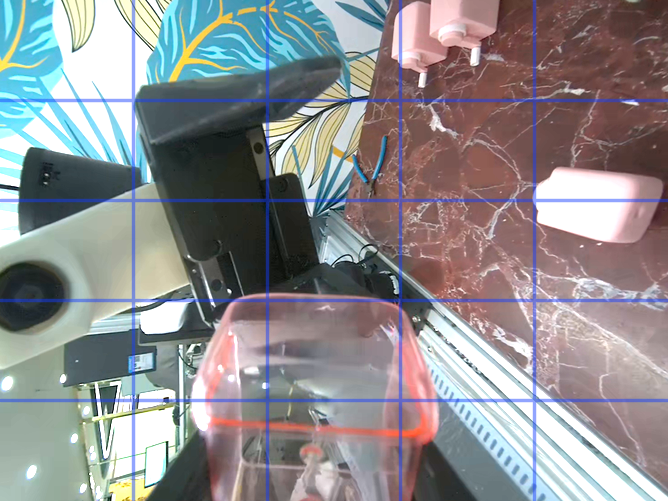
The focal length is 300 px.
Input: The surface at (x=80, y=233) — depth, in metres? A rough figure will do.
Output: 0.11 m.
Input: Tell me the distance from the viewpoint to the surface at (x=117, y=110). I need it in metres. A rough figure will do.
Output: 0.55 m.
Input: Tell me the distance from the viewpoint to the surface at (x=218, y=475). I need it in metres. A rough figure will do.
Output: 0.06 m.
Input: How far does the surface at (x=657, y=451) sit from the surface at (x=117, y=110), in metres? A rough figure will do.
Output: 0.87 m.
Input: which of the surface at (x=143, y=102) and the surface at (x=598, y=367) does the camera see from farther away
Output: The surface at (x=598, y=367).
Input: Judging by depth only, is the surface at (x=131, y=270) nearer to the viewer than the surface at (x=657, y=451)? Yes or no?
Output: Yes.
